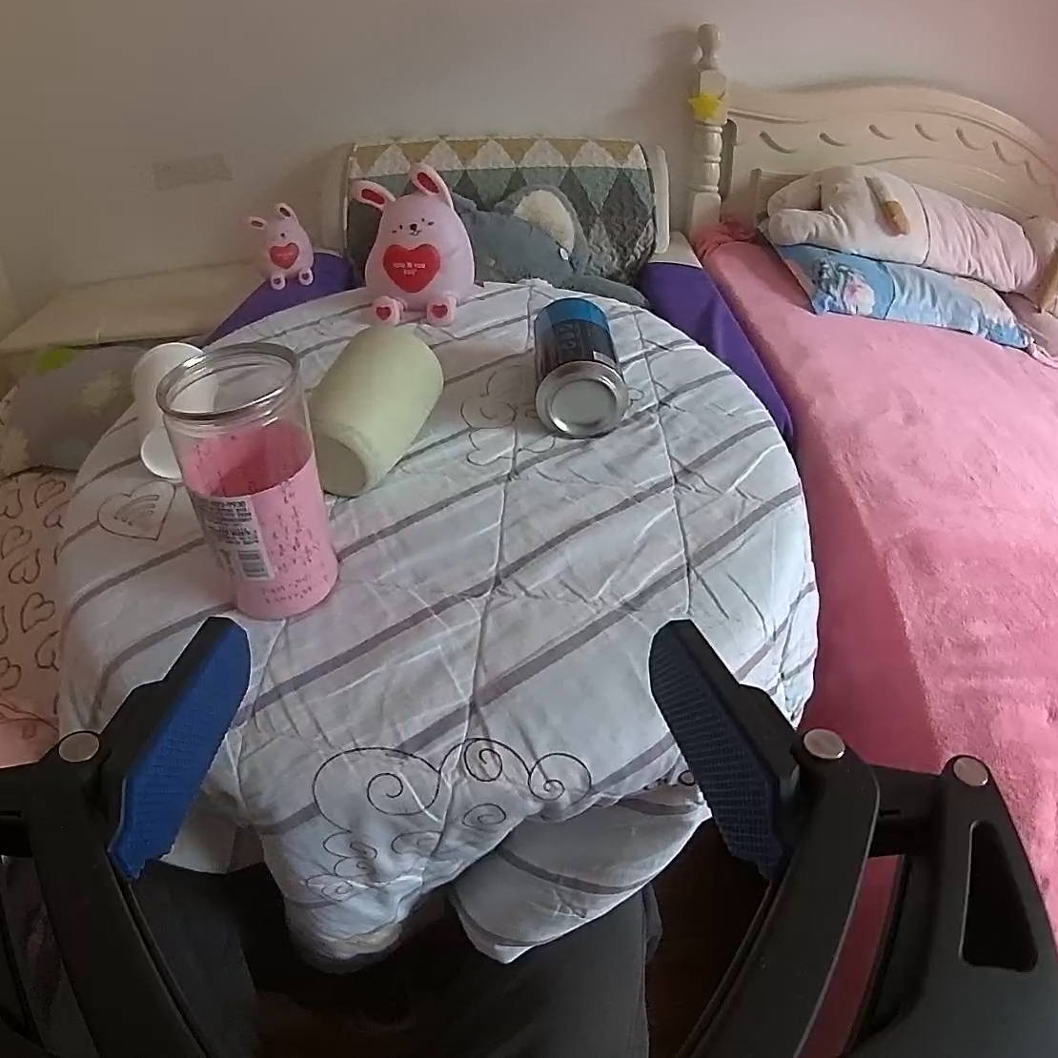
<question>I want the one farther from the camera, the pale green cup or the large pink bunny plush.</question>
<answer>large pink bunny plush</answer>
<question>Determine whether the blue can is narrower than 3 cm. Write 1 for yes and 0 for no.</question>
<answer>0</answer>
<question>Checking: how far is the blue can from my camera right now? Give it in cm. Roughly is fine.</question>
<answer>38</answer>
